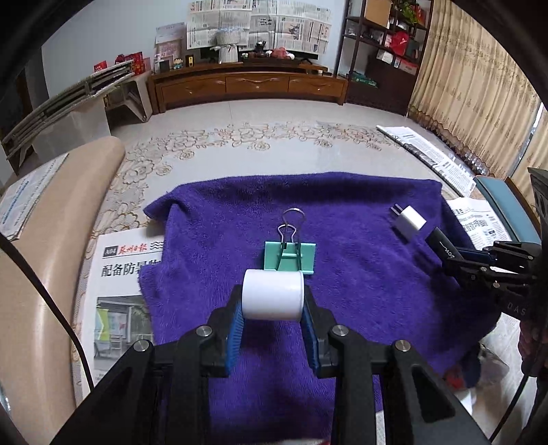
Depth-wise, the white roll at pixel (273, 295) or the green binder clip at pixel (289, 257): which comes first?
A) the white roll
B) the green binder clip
A
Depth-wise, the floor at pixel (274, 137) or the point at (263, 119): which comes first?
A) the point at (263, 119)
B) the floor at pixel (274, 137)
B
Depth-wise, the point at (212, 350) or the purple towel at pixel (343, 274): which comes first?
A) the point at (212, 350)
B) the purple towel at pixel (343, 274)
A
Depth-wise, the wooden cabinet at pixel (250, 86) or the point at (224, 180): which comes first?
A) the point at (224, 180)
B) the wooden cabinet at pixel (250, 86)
A
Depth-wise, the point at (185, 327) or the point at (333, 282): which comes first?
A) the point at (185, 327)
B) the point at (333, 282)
A
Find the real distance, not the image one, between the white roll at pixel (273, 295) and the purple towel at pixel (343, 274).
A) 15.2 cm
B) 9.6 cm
B
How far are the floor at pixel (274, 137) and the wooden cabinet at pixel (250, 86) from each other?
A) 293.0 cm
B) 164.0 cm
B
